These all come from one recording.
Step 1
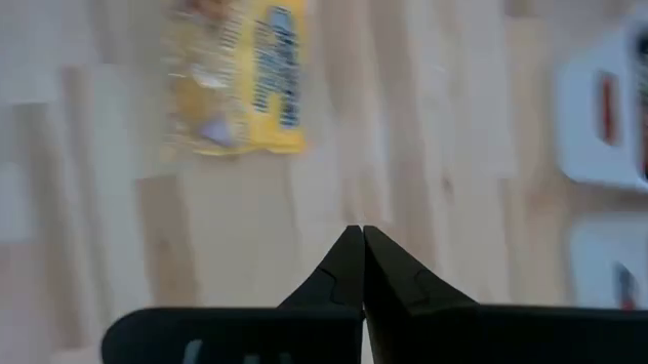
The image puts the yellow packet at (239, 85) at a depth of 10 inches.
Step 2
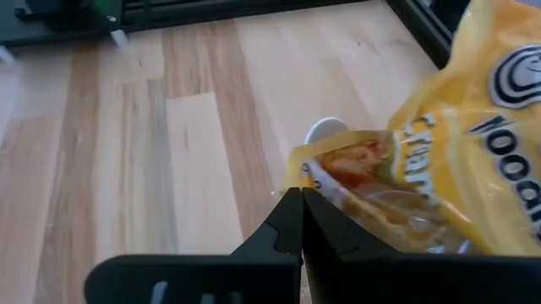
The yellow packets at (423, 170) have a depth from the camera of 4 inches.
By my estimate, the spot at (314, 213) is 3 inches from the camera.
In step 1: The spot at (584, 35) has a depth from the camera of 12 inches.
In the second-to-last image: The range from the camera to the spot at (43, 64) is 11 inches.
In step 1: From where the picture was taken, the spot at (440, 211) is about 12 inches away.
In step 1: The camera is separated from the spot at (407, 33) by 12 inches.
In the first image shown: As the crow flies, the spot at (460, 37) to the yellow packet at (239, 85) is 8 inches.
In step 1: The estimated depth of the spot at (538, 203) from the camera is 12 inches.
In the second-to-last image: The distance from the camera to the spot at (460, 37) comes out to 12 inches.
